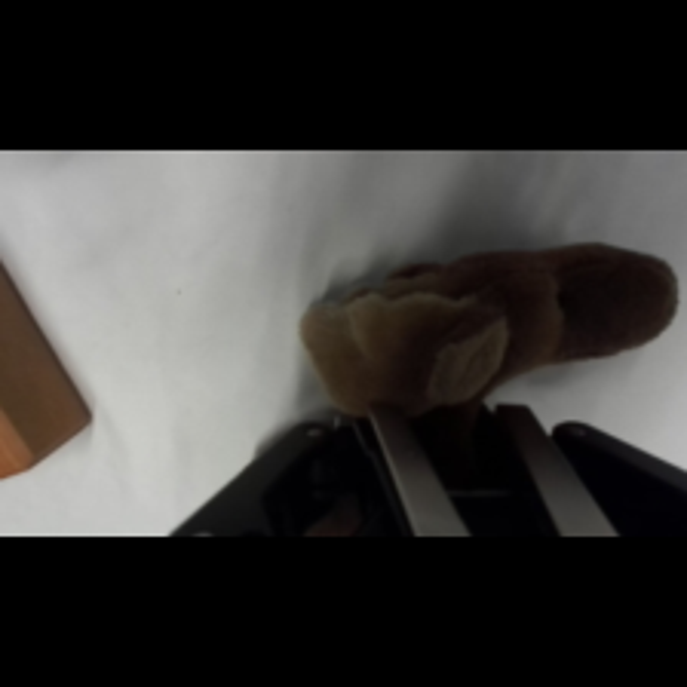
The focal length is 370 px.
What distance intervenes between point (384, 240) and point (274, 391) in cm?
7.7

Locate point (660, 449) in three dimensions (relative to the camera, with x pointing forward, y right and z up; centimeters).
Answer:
(16.1, 13.7, -4.4)

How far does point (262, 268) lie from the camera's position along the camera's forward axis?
0.15 m

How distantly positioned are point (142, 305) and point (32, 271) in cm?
4.5

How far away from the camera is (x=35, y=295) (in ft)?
0.50

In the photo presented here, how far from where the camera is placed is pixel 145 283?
5.86 inches

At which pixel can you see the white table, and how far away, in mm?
(200, 277), 147 mm

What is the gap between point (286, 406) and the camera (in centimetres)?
16.2

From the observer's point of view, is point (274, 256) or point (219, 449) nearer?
point (274, 256)

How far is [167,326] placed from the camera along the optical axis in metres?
0.15

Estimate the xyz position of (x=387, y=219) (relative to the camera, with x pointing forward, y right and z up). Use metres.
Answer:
(0.139, 0.016, 0.049)

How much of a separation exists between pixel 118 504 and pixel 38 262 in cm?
11.5

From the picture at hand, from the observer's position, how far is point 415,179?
0.14 m

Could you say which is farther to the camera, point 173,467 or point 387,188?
point 173,467

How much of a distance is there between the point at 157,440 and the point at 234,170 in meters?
0.12

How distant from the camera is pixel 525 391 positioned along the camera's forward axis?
15.5 centimetres

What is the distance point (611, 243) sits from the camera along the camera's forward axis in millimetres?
139
